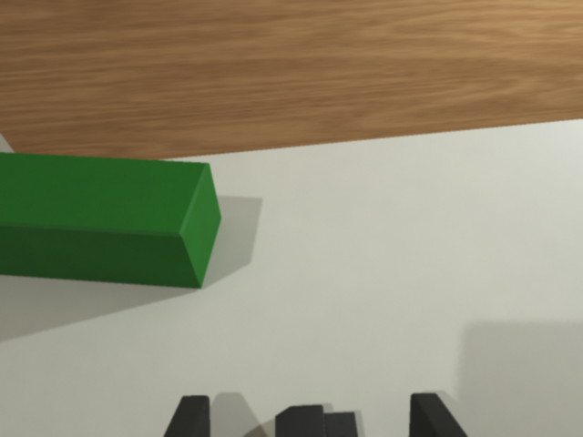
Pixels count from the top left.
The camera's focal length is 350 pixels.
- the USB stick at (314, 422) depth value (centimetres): 13.0
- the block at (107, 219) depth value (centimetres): 14.9
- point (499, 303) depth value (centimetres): 17.2
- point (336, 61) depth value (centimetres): 55.2
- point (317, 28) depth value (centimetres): 51.1
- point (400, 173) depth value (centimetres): 23.7
